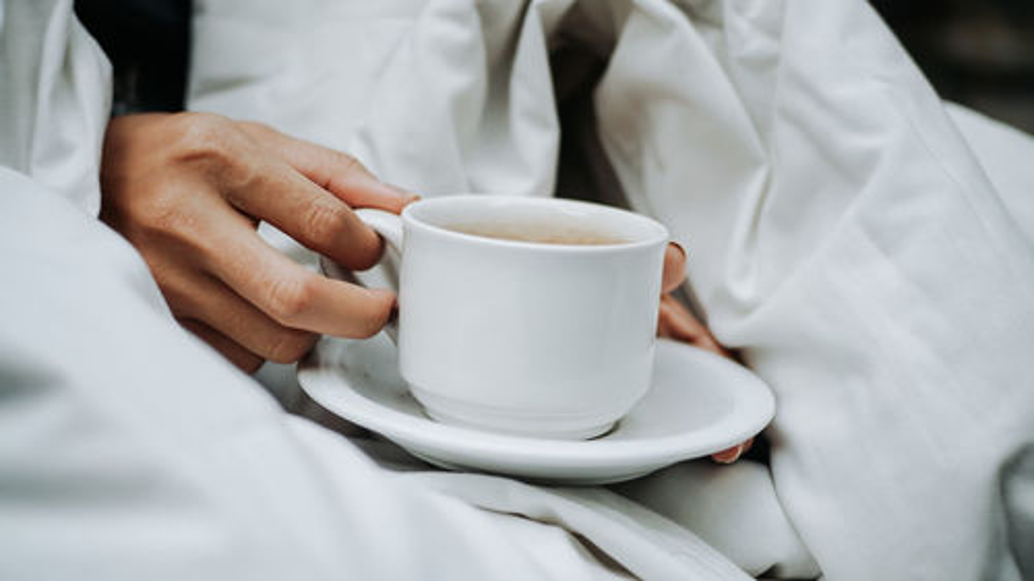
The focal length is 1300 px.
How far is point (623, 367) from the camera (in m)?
0.401
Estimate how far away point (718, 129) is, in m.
0.472
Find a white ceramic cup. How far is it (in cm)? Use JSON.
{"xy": [526, 313], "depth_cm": 38.4}
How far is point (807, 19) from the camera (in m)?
0.443
